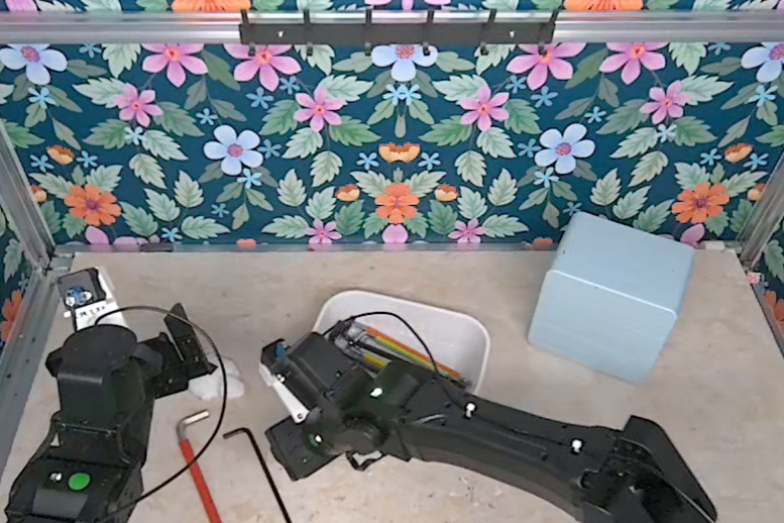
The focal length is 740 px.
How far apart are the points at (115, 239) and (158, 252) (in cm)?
8.1
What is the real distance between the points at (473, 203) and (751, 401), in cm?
50.1
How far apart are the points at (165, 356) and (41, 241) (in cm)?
66.6
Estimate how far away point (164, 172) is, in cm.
115.3
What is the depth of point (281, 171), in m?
1.155
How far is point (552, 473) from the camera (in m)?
0.554
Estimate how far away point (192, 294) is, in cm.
117.8
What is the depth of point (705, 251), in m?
1.237
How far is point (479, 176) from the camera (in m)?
1.157
